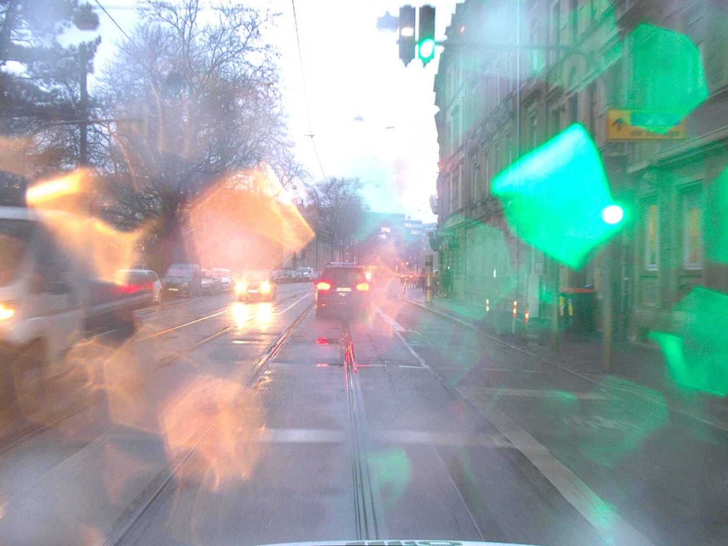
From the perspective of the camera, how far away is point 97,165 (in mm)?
31459

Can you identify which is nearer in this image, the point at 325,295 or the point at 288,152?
the point at 325,295

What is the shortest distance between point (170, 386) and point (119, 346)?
2.03 m

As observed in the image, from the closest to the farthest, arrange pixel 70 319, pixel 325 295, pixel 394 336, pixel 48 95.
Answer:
pixel 70 319 → pixel 394 336 → pixel 325 295 → pixel 48 95

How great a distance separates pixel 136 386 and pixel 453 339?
9.42 metres

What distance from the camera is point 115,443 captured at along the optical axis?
656 cm

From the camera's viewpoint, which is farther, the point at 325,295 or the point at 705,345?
the point at 325,295

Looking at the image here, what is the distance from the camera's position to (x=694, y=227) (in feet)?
48.8

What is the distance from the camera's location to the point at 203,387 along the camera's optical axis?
31.6 ft

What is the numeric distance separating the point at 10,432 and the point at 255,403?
8.53ft

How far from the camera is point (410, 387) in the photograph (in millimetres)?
9848

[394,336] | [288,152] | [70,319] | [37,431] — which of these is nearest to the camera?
[37,431]

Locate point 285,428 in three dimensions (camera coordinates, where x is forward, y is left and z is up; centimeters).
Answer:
(713, 76, -144)

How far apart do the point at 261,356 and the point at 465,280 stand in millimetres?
28072

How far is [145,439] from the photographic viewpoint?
6.69 m

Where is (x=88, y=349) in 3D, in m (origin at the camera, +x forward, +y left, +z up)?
(9.27, 3.47, -0.91)

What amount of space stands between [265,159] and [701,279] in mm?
45923

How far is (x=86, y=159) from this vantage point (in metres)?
31.2

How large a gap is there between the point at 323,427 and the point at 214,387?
9.31ft

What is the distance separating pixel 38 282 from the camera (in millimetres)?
7960

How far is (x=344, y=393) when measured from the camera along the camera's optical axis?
9.44m

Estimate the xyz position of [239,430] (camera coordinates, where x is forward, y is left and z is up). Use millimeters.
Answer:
(7223, 1224, -1472)

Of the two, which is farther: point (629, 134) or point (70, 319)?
point (629, 134)
